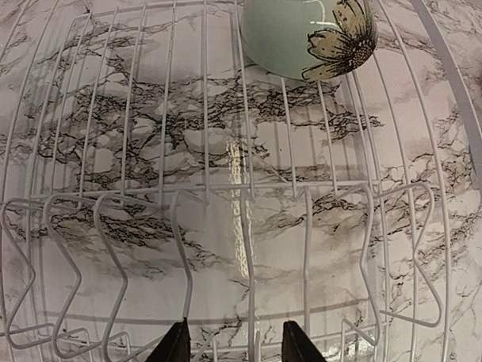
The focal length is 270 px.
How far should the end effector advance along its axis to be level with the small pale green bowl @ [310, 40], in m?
0.123 m ahead.
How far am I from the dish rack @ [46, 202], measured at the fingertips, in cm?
approx 19.4 cm
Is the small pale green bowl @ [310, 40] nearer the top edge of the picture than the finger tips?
Yes.
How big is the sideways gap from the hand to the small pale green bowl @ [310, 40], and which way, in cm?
Just about 5.1 cm right.
